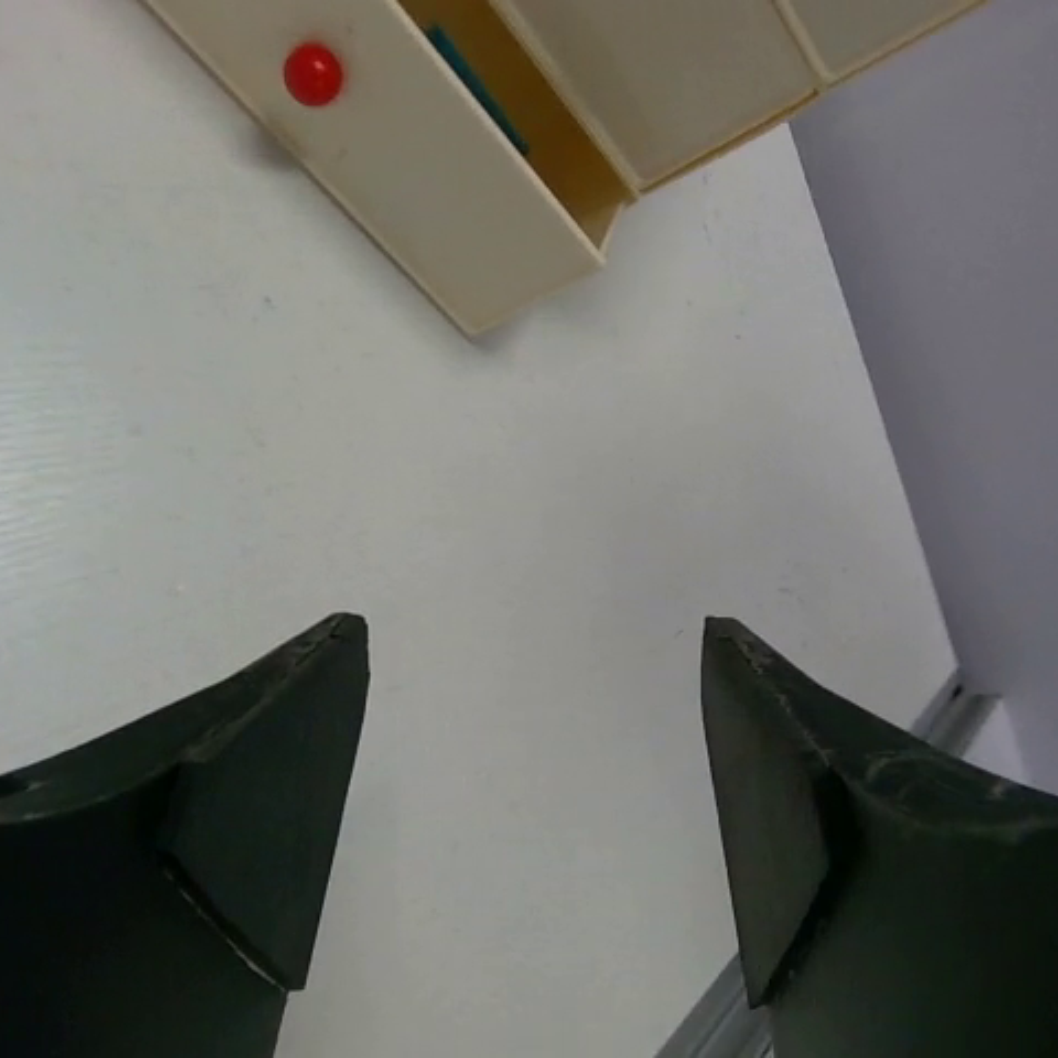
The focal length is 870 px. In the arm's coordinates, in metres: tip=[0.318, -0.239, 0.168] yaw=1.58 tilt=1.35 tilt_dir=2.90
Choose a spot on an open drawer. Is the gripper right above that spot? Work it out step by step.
Open drawer: at (437, 188)
Where the gripper would land: (142, 719)
Error right in the picture ~ 0.051 m
Error up in the picture ~ 0.194 m
Picture right, in the arm's axes = (cos(yaw), sin(yaw)) = (cos(1.58), sin(1.58)) = (-0.009, 1.000)
Picture up, in the arm's axes = (-sin(yaw), cos(yaw)) = (-1.000, -0.009)
Move = error right * picture right + error up * picture up = 0.051 * (-0.009, 1.000) + 0.194 * (-1.000, -0.009) = (-0.194, 0.049) m
Goal = tip + move = (0.318, -0.239) + (-0.194, 0.049) = (0.124, -0.190) m
Length of the move = sqrt((-0.194)**2 + 0.049**2) = 0.200 m
Lined up (within 0.02 m)? 0.200 >= 0.02, so no
